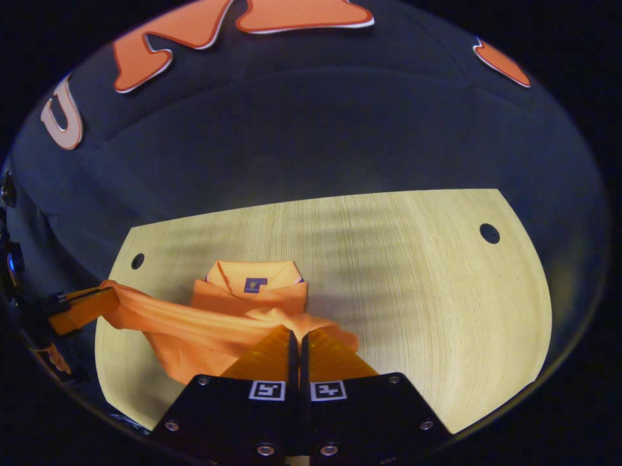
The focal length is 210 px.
<question>what is distance of the spot at <427, 360> to the camera
Answer in a sentence.</question>
<answer>The spot at <427, 360> is at a depth of 20.3 cm.</answer>
<question>From where this photo was taken, how far away is the spot at <424, 299>? Answer in a sentence.</question>
<answer>In this image, the depth of the spot at <424, 299> is roughly 26.9 cm.</answer>
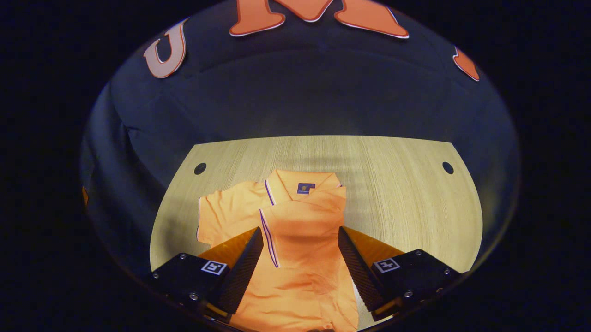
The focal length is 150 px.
<question>what is distance of the spot at <328, 91> to the camera
Answer in a sentence.</question>
<answer>The spot at <328, 91> is at a depth of 30.5 cm.</answer>
<question>From where this photo was taken, how far away is the spot at <405, 180>? Answer in a sentence.</question>
<answer>In this image, the depth of the spot at <405, 180> is roughly 31.0 cm.</answer>
